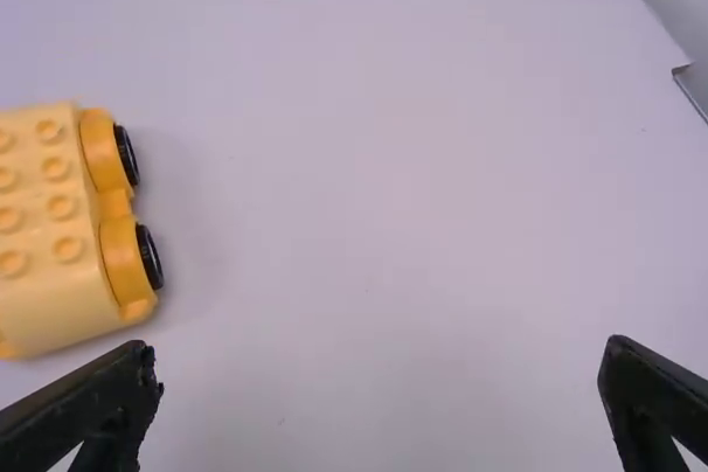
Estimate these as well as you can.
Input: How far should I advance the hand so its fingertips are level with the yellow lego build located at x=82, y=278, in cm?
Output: 5.2 cm
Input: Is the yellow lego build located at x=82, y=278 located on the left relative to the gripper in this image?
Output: yes
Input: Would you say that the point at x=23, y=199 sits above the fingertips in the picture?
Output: yes
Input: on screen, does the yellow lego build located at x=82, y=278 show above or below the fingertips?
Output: above
